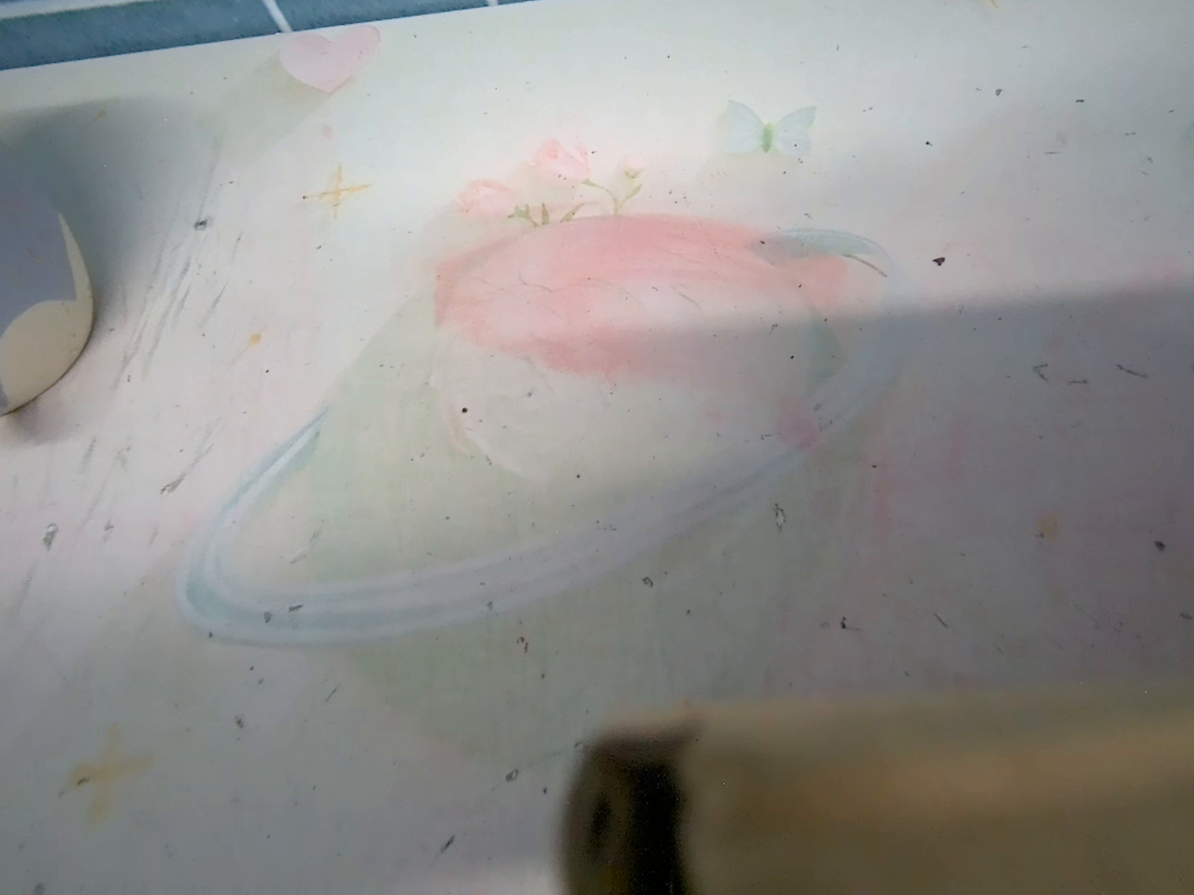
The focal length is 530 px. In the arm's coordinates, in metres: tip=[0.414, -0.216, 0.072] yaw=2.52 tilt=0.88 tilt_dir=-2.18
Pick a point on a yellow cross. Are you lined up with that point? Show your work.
Yellow cross: at (338, 192)
Spot straight below the gripper: (666, 751)
Offset right in the image ≈ -0.148 m
Offset up in the image ≈ 0.216 m
Image right, in the arm's axes = (cos(yaw), sin(yaw)) = (cos(2.52), sin(2.52)) = (-0.813, 0.582)
Image up, in the arm's axes = (-sin(yaw), cos(yaw)) = (-0.582, -0.813)
Move = offset right × image right + offset up × image up = -0.148 × (-0.813, 0.582) + 0.216 × (-0.582, -0.813) = (-0.005, -0.262) m
Goal = tip + move = (0.414, -0.216) + (-0.005, -0.262) = (0.409, -0.478) m
Distance to move = √((-0.005)² + (-0.262)²) = 0.262 m
Lined up (within 0.02 m)? 0.262 ≥ 0.02, so no
